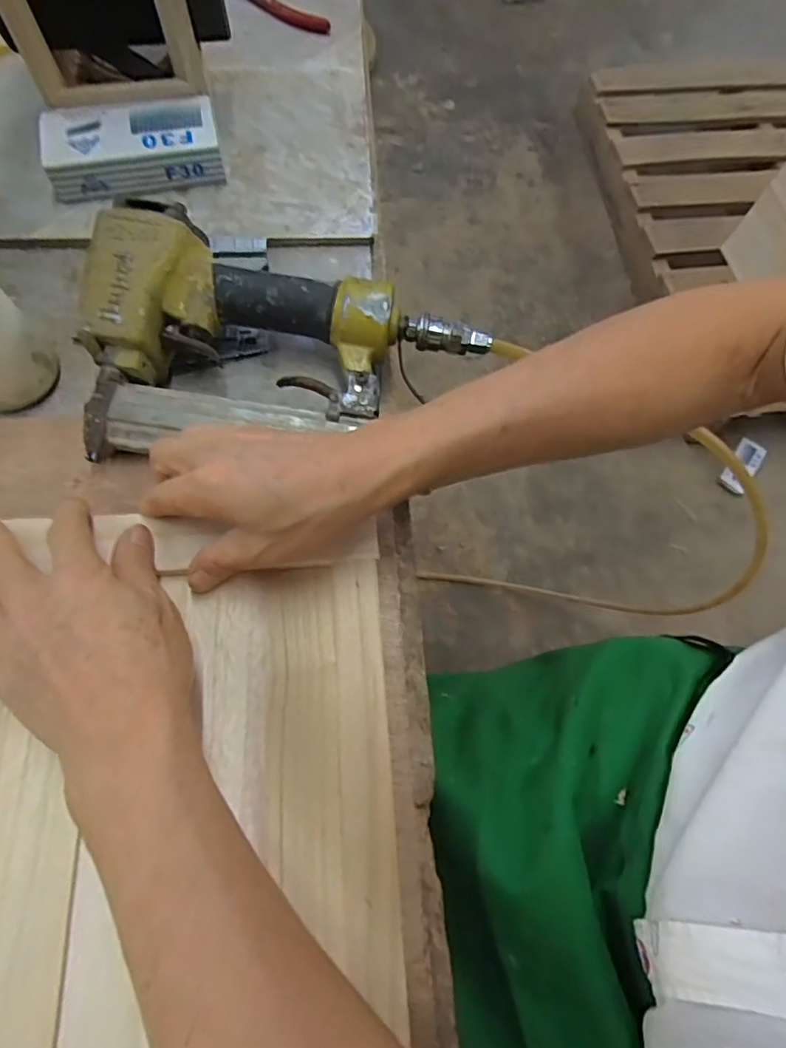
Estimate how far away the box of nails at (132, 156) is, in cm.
42.6
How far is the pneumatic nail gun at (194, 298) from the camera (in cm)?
35.9
